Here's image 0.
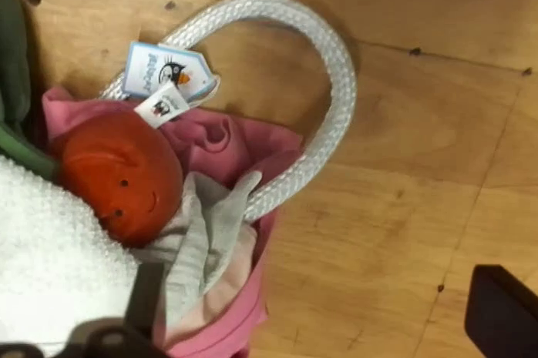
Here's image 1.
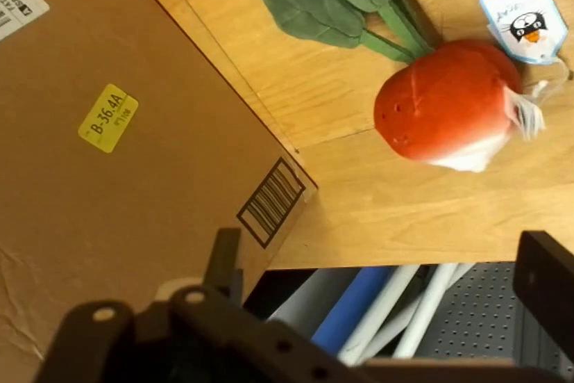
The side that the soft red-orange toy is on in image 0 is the left.
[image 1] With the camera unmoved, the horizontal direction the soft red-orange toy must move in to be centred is left.
